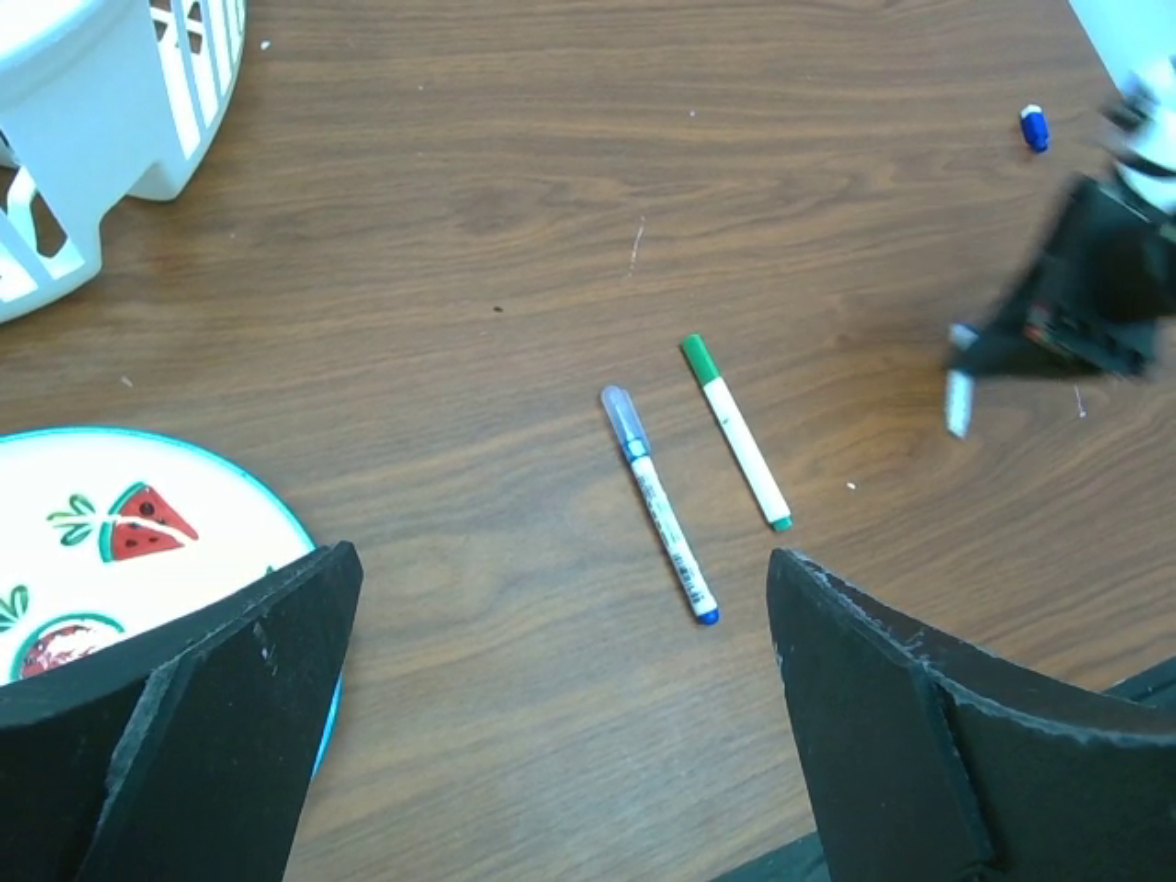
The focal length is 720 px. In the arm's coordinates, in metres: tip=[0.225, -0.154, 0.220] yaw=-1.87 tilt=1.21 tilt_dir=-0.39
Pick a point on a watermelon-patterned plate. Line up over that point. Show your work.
Watermelon-patterned plate: pixel (127, 535)
Spot straight below the gripper: (462, 649)
Error right in the image ≈ -0.147 m
Error up in the image ≈ 0.042 m
Image right, in the arm's axes = (cos(yaw), sin(yaw)) = (cos(-1.87), sin(-1.87)) = (-0.295, -0.956)
Image up, in the arm's axes = (-sin(yaw), cos(yaw)) = (0.956, -0.295)
Move = error right * image right + error up * image up = -0.147 * (-0.295, -0.956) + 0.042 * (0.956, -0.295) = (0.084, 0.128) m
Goal = tip + move = (0.225, -0.154) + (0.084, 0.128) = (0.309, -0.026) m
Length of the move = sqrt(0.084^2 + 0.128^2) = 0.153 m
Already lined up (within 0.02 m)? 0.153 >= 0.02, so no
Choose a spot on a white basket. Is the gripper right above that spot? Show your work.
White basket: pixel (109, 94)
Spot straight below the gripper: (462, 649)
Error right in the image ≈ -0.155 m
Error up in the image ≈ 0.189 m
Image right, in the arm's axes = (cos(yaw), sin(yaw)) = (cos(-1.87), sin(-1.87)) = (-0.295, -0.956)
Image up, in the arm's axes = (-sin(yaw), cos(yaw)) = (0.956, -0.295)
Move = error right * image right + error up * image up = -0.155 * (-0.295, -0.956) + 0.189 * (0.956, -0.295) = (0.226, 0.092) m
Goal = tip + move = (0.225, -0.154) + (0.226, 0.092) = (0.451, -0.062) m
Length of the move = sqrt(0.226^2 + 0.092^2) = 0.244 m
Lined up (within 0.02 m)? 0.244 >= 0.02, so no
